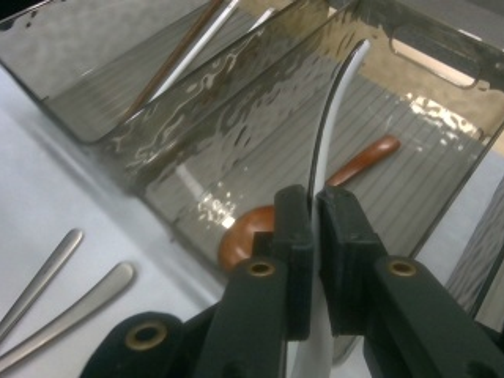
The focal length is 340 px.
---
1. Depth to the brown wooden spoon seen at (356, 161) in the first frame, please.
10.9 in
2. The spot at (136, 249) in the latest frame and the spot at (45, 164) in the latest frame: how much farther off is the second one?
1.7 in
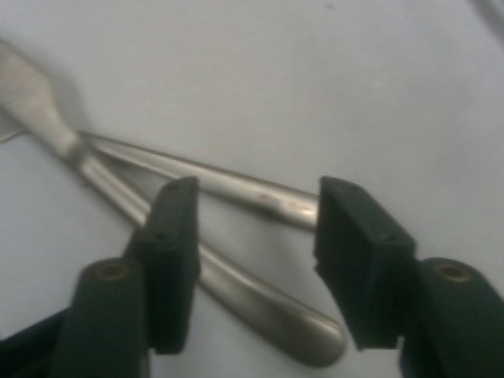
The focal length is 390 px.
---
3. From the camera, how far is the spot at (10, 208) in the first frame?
11.5 in
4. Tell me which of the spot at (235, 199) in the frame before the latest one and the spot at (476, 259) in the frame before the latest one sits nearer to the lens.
the spot at (476, 259) in the frame before the latest one
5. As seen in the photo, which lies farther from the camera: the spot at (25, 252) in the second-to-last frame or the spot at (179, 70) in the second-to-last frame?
the spot at (179, 70) in the second-to-last frame
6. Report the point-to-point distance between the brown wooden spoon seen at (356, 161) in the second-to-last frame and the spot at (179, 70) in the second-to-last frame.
7.9 in
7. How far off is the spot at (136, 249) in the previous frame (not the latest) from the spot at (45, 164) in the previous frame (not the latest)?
4.8 in
